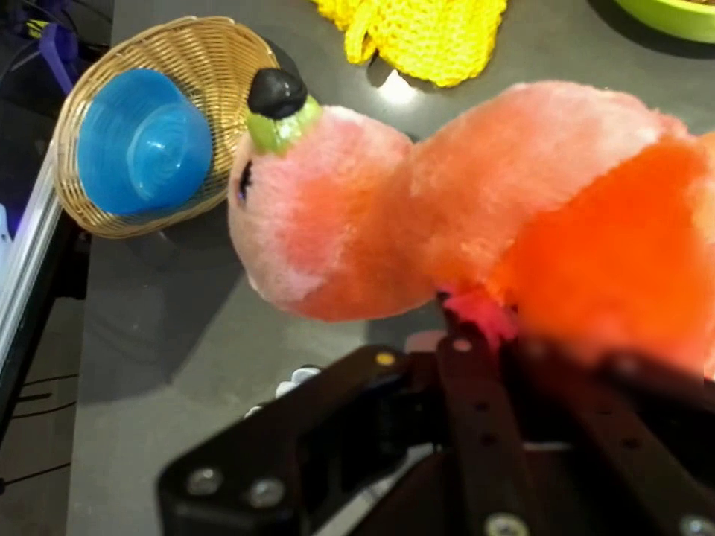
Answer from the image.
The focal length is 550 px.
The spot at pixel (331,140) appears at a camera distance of 6 inches.
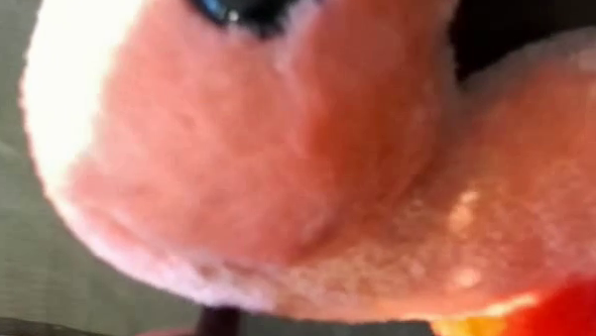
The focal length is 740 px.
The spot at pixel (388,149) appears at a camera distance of 4 inches.
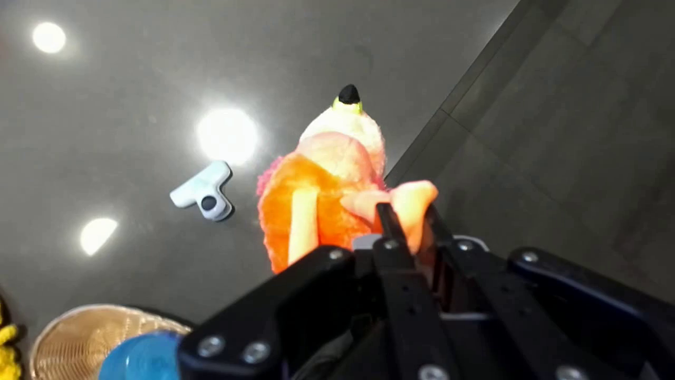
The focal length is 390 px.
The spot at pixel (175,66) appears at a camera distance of 22 inches.
